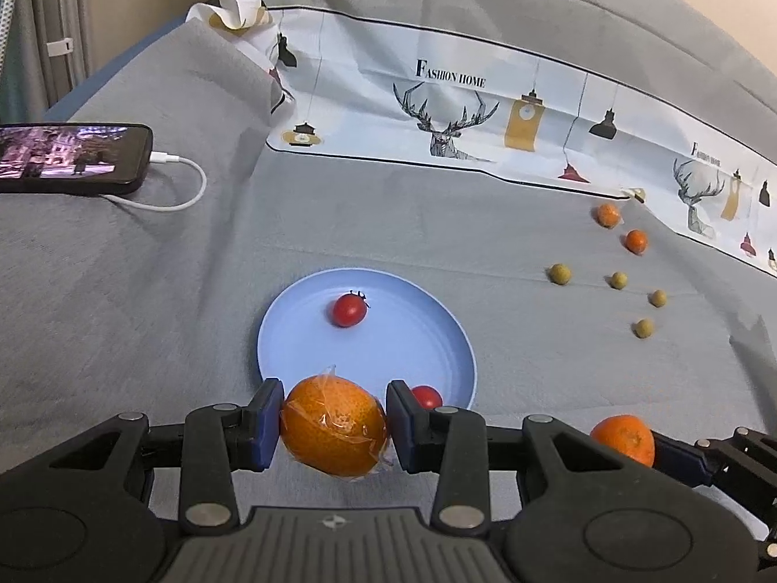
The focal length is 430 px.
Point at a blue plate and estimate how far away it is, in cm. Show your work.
Pixel: (292, 338)
Edge pixels: (261, 324), (472, 347)
Size in pixels = √((472 − 261)² + (347 − 324)²) = 212 px
True size ≈ 20.0 cm
Depth = focal length × true size / size in pixels = 430 × 20.0 / 212 = 40.6 cm
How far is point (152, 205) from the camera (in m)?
0.281
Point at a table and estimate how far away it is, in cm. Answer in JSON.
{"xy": [77, 292], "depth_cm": 22.7}
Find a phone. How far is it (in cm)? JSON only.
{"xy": [54, 158], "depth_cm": 25.8}
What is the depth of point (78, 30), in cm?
71.1
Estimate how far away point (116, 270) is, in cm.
26.0
